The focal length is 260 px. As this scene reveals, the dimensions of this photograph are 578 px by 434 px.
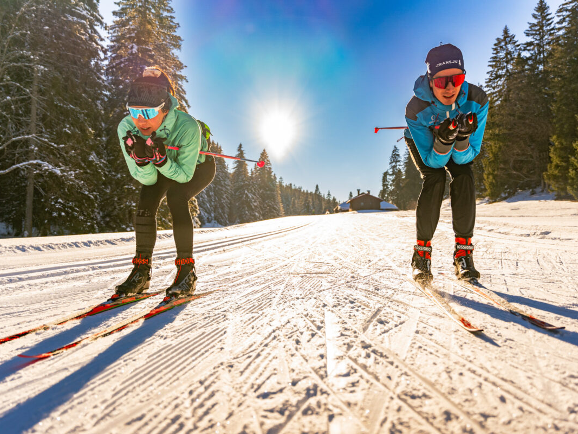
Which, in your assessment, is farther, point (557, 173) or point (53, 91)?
point (557, 173)

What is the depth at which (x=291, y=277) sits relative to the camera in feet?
7.76

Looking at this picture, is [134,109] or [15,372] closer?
[15,372]

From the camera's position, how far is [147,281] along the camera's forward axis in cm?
217

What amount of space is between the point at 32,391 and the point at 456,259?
8.35 feet

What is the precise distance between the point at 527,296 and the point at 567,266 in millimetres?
1039

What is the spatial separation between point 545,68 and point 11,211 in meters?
35.0

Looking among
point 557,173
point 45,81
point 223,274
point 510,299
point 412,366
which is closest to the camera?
point 412,366

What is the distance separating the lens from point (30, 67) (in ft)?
39.0

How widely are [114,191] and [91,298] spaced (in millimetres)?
13375

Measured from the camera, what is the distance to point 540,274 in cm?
194

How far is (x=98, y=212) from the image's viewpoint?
13.0m

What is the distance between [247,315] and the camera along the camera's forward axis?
59.2 inches

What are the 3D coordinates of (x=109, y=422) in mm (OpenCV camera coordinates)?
(-492, 565, 738)

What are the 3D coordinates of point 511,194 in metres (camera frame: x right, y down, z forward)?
(19.42, -1.95, 21.71)

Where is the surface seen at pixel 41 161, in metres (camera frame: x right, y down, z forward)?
(-10.03, -2.26, 11.04)

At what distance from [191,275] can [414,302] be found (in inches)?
64.3

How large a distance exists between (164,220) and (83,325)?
1180 cm

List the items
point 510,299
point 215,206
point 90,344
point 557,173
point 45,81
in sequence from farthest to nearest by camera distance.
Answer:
point 215,206 → point 557,173 → point 45,81 → point 510,299 → point 90,344

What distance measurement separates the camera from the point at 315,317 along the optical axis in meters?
1.42

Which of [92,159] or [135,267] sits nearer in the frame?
[135,267]

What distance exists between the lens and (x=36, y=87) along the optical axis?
11796 millimetres

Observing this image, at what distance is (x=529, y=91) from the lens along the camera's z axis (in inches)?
765
